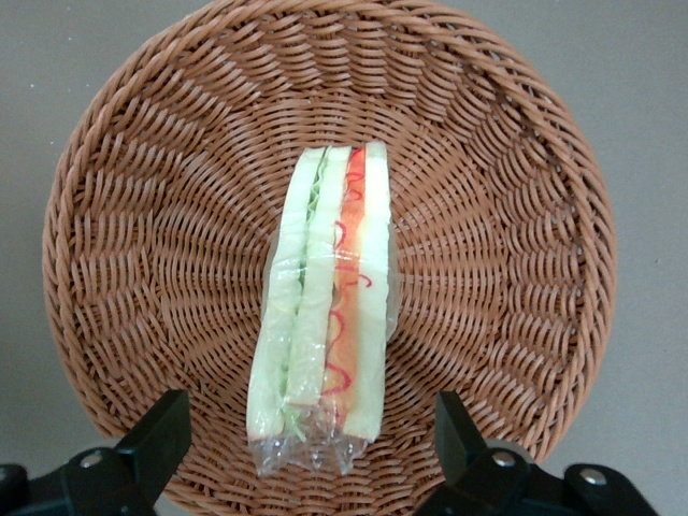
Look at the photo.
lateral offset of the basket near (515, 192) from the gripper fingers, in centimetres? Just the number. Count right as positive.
+10.5
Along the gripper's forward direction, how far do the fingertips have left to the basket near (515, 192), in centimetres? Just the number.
7.7
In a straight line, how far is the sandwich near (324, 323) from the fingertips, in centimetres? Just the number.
3.1
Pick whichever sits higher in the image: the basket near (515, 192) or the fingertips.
the basket near (515, 192)
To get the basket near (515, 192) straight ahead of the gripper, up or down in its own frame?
up
